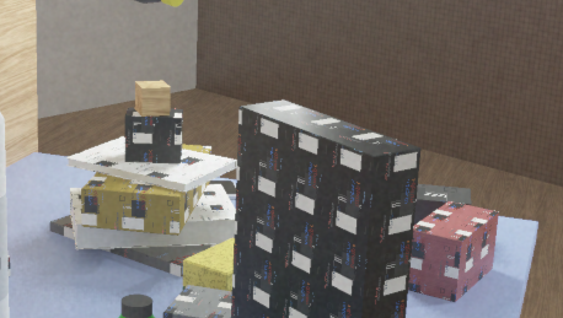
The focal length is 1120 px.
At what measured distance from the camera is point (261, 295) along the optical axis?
1076 mm

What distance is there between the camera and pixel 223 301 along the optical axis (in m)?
1.24

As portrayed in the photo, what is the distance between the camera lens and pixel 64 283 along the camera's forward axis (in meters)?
1.33

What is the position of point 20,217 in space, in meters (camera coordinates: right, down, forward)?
(-0.363, 0.082, 1.537)

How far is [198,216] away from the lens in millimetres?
1439

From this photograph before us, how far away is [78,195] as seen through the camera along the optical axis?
4.898ft

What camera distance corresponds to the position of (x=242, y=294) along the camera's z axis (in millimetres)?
1100

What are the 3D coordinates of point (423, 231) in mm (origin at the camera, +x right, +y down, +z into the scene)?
(169, 86, 1343)

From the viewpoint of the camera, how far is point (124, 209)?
1368mm

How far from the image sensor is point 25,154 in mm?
1807

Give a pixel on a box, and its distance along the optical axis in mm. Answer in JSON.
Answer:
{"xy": [154, 138], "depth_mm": 1433}
